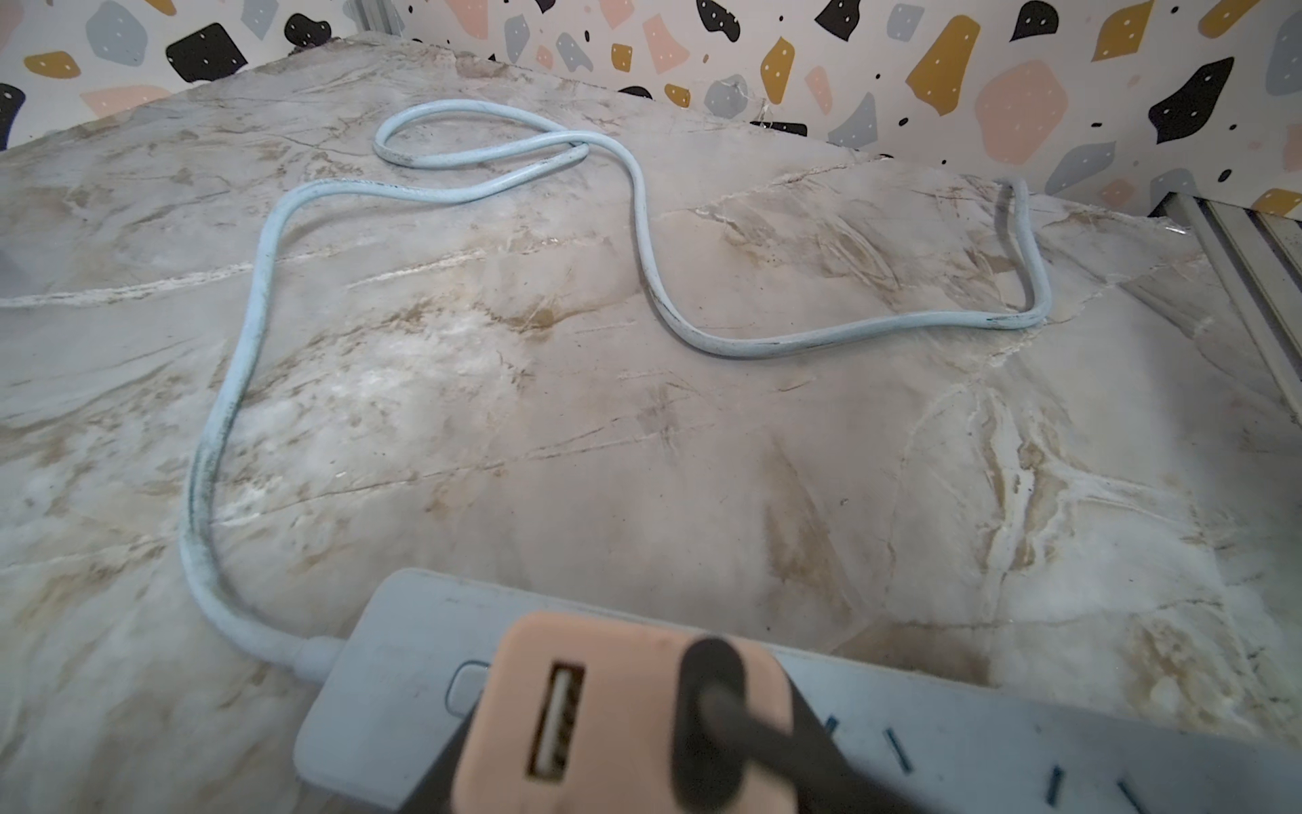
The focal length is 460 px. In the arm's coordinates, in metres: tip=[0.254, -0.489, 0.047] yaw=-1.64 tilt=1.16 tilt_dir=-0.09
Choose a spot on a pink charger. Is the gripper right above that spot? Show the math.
Pink charger: pixel (605, 675)
Where the gripper would land: (643, 681)
Offset right in the picture ≈ -0.008 m
Offset up in the picture ≈ -0.007 m
Picture right, in the arm's axes = (cos(yaw), sin(yaw)) = (cos(-1.64), sin(-1.64)) = (-0.069, -0.998)
Picture up, in the arm's axes = (-sin(yaw), cos(yaw)) = (0.998, -0.069)
Move = offset right * picture right + offset up * picture up = -0.008 * (-0.069, -0.998) + (-0.007) * (0.998, -0.069) = (-0.006, 0.008) m
New position = tip + move = (0.254, -0.489) + (-0.006, 0.008) = (0.248, -0.481) m
Distance to move = sqrt((-0.006)^2 + 0.008^2) = 0.010 m
Lined up (within 0.02 m)? 0.010 < 0.02, so yes
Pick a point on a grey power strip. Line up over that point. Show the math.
Grey power strip: pixel (409, 635)
Where the gripper would land: (643, 681)
Offset right in the picture ≈ -0.056 m
Offset up in the picture ≈ 0.011 m
Picture right, in the arm's axes = (cos(yaw), sin(yaw)) = (cos(-1.64), sin(-1.64)) = (-0.069, -0.998)
Picture up, in the arm's axes = (-sin(yaw), cos(yaw)) = (0.998, -0.069)
Move = offset right * picture right + offset up * picture up = -0.056 * (-0.069, -0.998) + 0.011 * (0.998, -0.069) = (0.015, 0.055) m
New position = tip + move = (0.254, -0.489) + (0.015, 0.055) = (0.269, -0.434) m
Distance to move = sqrt(0.015^2 + 0.055^2) = 0.057 m
Lined up to begin with (within 0.02 m)? 0.057 >= 0.02, so no
